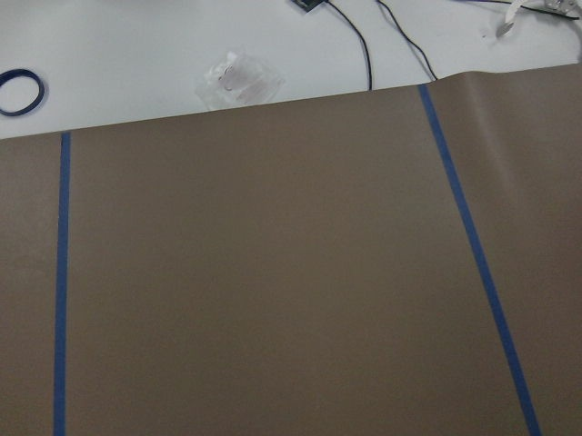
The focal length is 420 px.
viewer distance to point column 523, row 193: 0.434 metres
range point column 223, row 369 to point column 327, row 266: 0.134 metres
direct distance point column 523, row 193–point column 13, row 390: 0.521 metres
